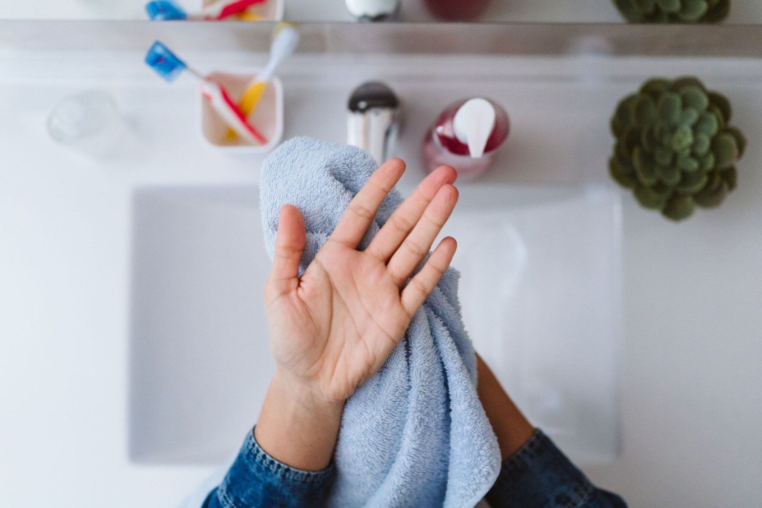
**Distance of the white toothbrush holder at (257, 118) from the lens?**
approx. 0.668m

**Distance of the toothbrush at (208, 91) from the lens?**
approx. 0.622m

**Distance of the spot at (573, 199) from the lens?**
approx. 0.701m

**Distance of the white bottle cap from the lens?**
approx. 0.561m

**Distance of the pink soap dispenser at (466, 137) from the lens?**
approx. 0.572m

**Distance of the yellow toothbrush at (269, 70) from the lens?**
approx. 0.637m

